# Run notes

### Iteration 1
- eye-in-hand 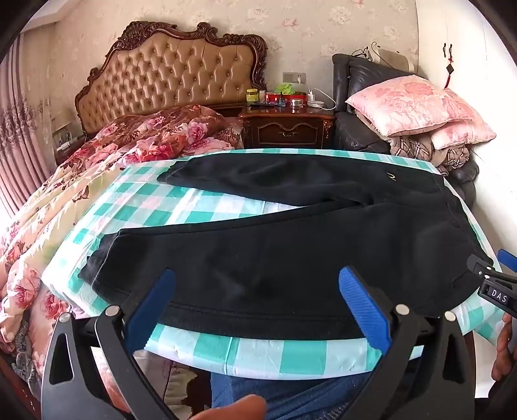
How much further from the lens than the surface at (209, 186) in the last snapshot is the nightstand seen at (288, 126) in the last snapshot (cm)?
62.1 cm

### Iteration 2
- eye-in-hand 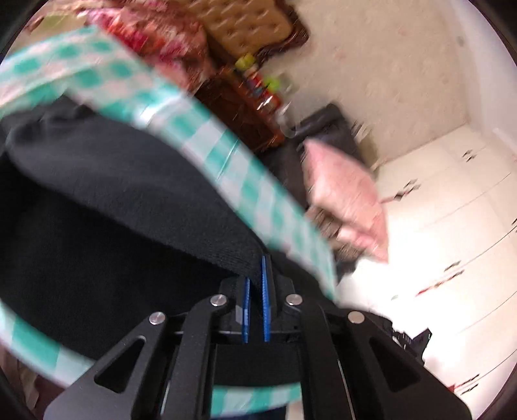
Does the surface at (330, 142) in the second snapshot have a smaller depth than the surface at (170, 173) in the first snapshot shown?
no
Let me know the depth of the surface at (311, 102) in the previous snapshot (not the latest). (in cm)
116.5 cm
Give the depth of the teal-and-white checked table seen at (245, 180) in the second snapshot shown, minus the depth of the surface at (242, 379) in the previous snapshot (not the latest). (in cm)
29.6 cm
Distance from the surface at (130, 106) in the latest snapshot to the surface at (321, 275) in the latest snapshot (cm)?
72.6 cm
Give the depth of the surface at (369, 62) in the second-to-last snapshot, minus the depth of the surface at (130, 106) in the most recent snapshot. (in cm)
57.5 cm
